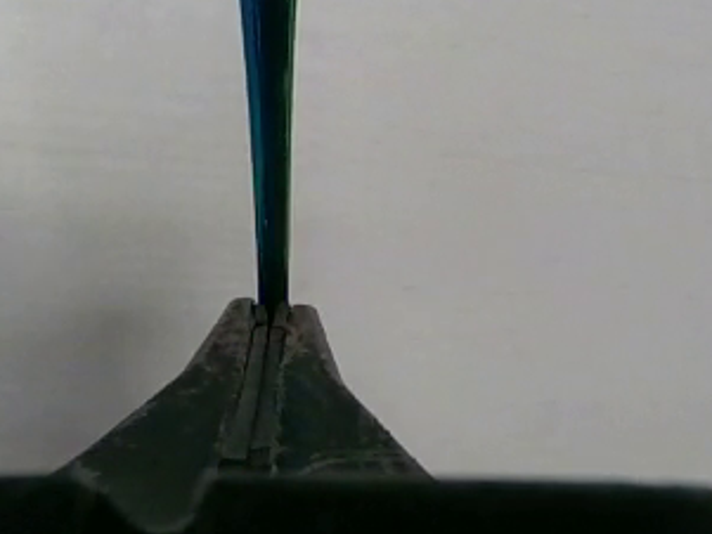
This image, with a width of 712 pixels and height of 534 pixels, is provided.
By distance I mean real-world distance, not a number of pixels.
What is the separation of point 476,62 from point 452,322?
70 mm

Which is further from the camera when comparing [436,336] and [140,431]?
[436,336]

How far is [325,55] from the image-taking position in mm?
227

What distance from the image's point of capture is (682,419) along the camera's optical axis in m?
0.290

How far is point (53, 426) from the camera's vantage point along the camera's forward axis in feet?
0.741

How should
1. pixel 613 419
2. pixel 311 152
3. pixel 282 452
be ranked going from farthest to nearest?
1. pixel 613 419
2. pixel 311 152
3. pixel 282 452

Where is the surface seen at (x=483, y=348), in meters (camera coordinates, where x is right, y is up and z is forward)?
(0.035, -0.022, 0.261)

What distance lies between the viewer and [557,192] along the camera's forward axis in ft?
0.845

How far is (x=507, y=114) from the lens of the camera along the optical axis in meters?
0.247

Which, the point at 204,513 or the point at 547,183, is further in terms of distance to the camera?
the point at 547,183

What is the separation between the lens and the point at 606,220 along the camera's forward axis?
265 millimetres

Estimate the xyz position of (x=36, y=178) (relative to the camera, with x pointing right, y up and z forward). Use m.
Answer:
(-0.074, 0.021, 0.211)

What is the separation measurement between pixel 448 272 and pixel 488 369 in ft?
0.104

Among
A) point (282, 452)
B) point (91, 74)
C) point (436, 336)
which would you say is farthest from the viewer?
point (436, 336)

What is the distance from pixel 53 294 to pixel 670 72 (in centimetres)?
17.6

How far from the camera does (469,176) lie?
248mm

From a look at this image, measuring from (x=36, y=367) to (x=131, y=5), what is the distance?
89mm

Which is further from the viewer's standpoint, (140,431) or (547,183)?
(547,183)

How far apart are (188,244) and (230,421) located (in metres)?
0.137

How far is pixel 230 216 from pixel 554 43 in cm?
9.8

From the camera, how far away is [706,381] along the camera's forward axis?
11.39 inches

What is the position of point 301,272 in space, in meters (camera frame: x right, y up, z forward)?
(-0.014, -0.001, 0.238)

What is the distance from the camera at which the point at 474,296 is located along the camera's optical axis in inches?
10.09
